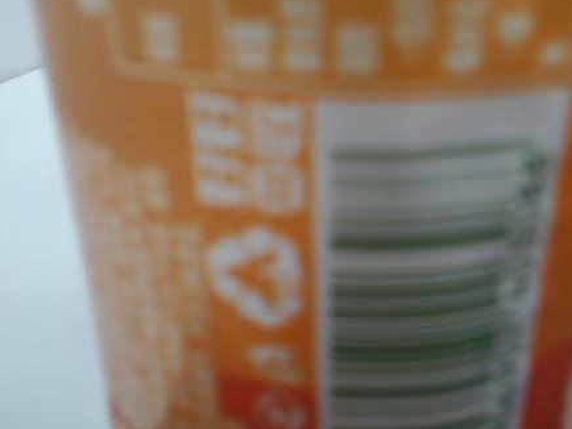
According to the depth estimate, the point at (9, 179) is 38.2 centimetres from the camera.
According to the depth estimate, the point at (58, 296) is 28.9 centimetres from the camera.
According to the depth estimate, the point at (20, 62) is 58.7 centimetres from the camera.
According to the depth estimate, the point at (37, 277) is 30.1 centimetres from the camera.
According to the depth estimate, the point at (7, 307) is 28.1 centimetres from the camera.
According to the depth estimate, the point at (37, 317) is 27.5 centimetres from the camera.
